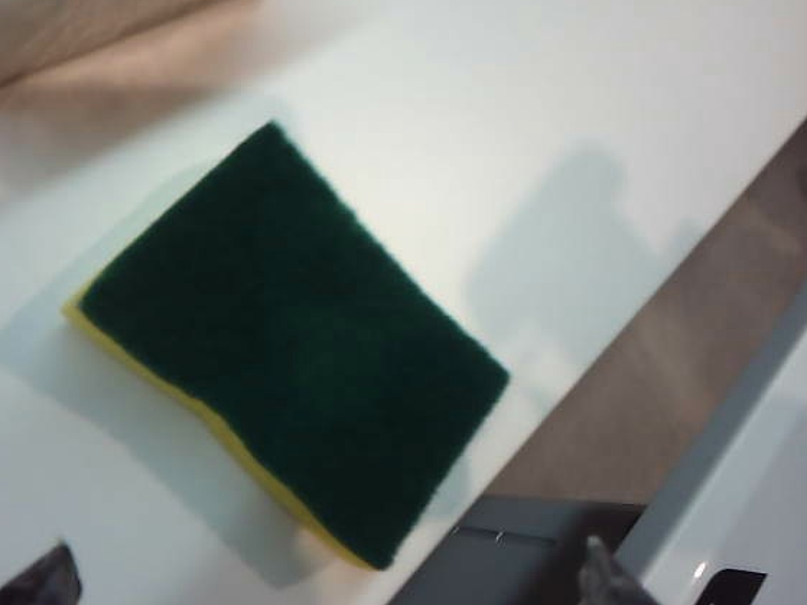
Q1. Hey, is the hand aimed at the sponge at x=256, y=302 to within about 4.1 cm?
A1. yep

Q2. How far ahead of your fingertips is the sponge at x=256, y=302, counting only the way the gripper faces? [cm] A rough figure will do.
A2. 8 cm

